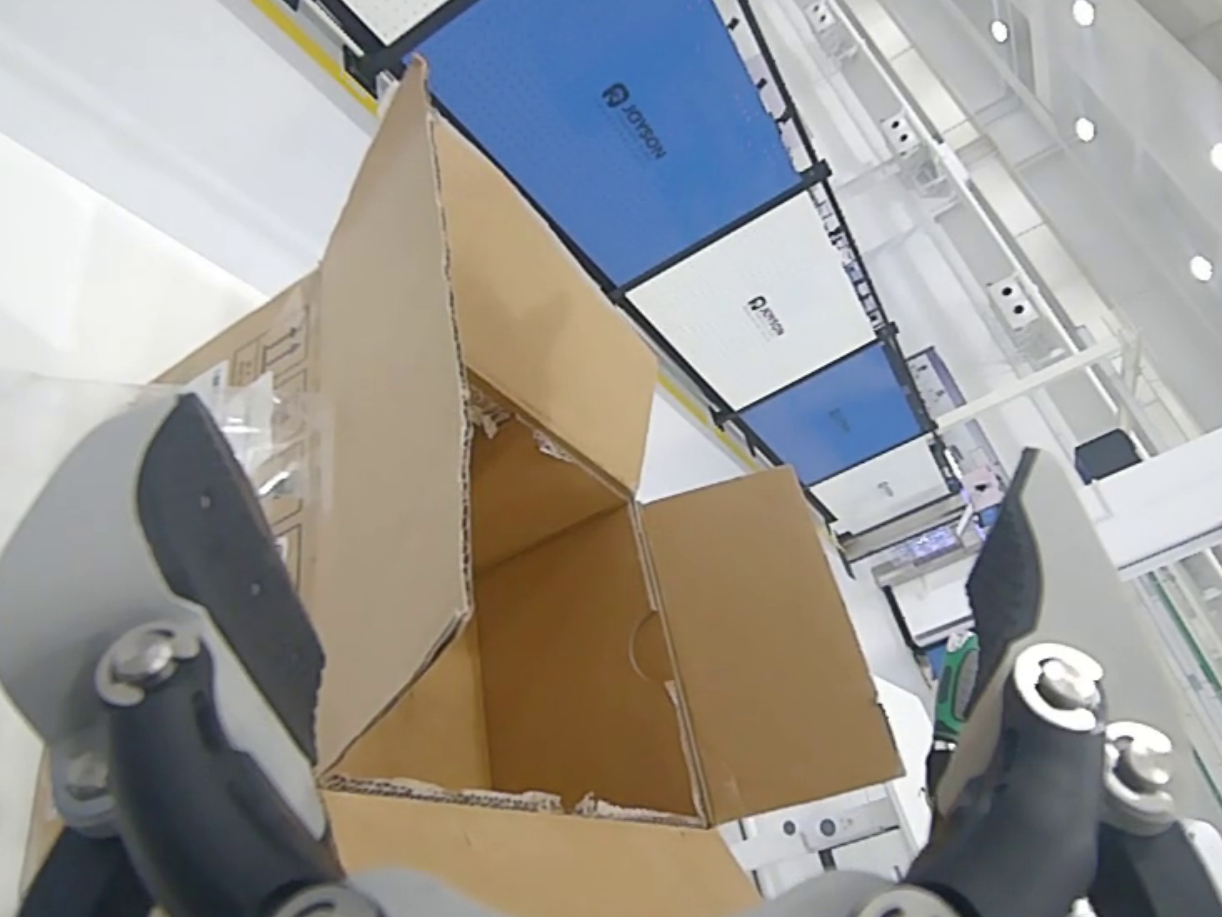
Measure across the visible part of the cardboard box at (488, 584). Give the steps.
Physical size ~ 38.2 cm
Edges: (243, 321), (714, 826)
Apparent size = sqrt((714 - 243)**2 + (826 - 321)**2) = 691 px
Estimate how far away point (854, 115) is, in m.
7.263
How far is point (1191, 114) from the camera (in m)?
5.753
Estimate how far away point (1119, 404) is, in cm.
642.7
